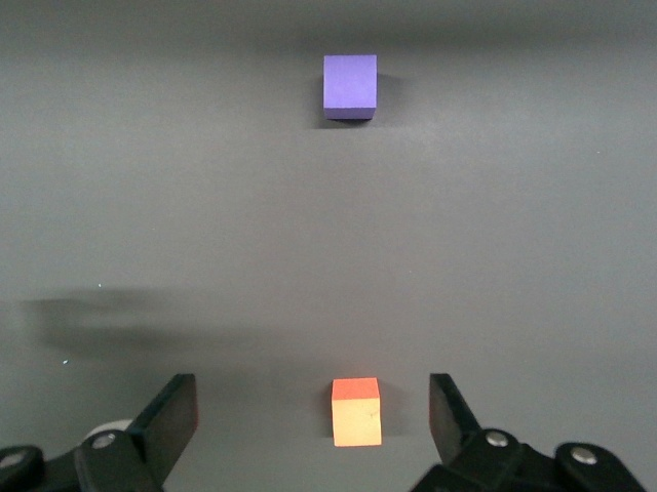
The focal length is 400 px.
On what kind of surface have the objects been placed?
A plain, smooth grey surface

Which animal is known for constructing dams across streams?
The beaver

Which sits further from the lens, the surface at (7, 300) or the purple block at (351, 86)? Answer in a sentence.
Of the pair the purple block at (351, 86) and the surface at (7, 300), the one farther out is the surface at (7, 300).

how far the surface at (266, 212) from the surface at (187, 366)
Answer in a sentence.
The distance separating the surface at (266, 212) and the surface at (187, 366) is roughly 0.247 m.

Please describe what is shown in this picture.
Two small blocks, one purple and one orange, rest on a plain grey surface, with the dark fingers of a gripper visible at the lower corners.

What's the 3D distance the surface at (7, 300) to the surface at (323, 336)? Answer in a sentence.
As the crow flies, the surface at (7, 300) to the surface at (323, 336) is 0.453 m.

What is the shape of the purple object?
The purple object is shaped like a cube.

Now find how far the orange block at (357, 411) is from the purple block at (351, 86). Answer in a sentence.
A straight line from the purple block at (351, 86) to the orange block at (357, 411) would be 0.400 m long.

